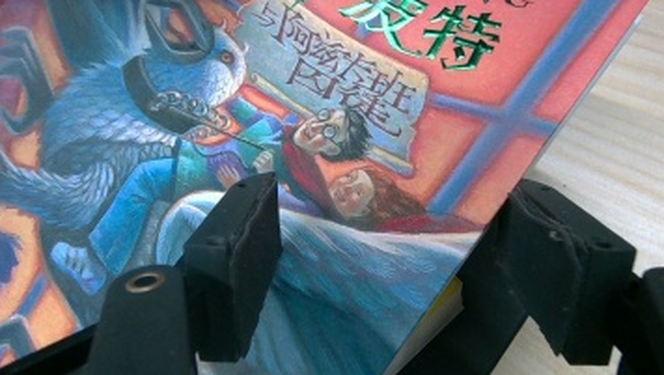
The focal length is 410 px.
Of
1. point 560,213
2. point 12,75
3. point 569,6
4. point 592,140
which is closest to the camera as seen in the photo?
point 560,213

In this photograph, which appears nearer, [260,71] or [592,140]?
[260,71]

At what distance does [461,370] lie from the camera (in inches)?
5.57

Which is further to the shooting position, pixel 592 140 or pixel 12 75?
pixel 592 140

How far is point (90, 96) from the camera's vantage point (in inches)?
5.20

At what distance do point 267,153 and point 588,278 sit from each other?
7.3cm

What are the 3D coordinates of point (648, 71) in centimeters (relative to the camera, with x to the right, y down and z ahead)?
(14.6, -5.3, 17.7)

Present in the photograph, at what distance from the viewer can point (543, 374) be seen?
5.45 inches

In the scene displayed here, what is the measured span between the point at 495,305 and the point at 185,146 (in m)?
0.117

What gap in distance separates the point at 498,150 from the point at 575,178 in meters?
0.105

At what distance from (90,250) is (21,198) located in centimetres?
3.4

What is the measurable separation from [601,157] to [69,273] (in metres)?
0.196

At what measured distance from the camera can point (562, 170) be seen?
167mm

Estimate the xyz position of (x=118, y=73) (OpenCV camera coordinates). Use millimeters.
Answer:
(-68, -37, 132)

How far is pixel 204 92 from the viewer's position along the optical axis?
0.398 ft

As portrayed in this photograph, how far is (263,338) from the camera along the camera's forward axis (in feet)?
0.281

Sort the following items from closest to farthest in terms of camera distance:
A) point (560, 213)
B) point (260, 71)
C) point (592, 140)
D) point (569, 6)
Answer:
point (560, 213) → point (569, 6) → point (260, 71) → point (592, 140)

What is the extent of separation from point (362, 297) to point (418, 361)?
0.079 metres

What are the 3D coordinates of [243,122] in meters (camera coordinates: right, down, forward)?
(-0.024, -0.018, 0.110)

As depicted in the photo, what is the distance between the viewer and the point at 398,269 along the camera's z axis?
0.080 meters

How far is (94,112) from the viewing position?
130 mm

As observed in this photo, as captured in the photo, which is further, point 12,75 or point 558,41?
point 12,75

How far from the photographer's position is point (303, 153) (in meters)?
0.099
